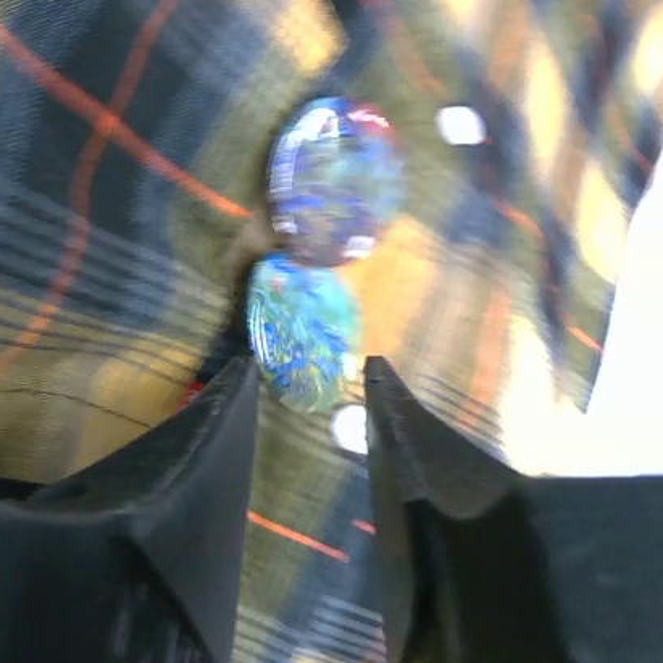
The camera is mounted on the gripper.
What is the fingertip distance to the white button at pixel (350, 418)?
a. 3.8 centimeters
b. 2.6 centimeters
Answer: b
What is the fingertip distance to the garment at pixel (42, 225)?
a. 6.6 centimeters
b. 10.8 centimeters
Answer: a
